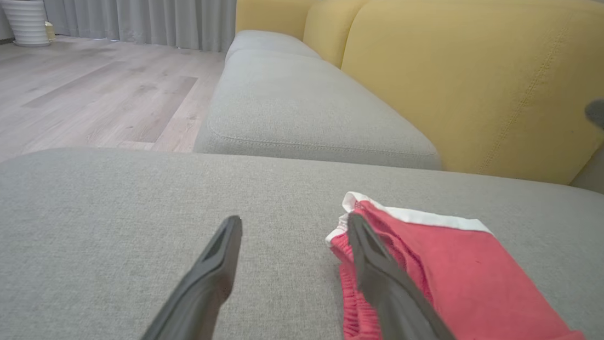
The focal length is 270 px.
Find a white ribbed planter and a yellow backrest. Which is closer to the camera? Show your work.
White ribbed planter: at (23, 11), depth ≈ 212.5 cm
Yellow backrest: at (486, 65), depth ≈ 55.8 cm
Compare the depths: 55.8 < 212.5
Answer: yellow backrest
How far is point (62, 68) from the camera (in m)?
1.84
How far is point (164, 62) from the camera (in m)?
2.38
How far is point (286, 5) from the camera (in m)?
2.29
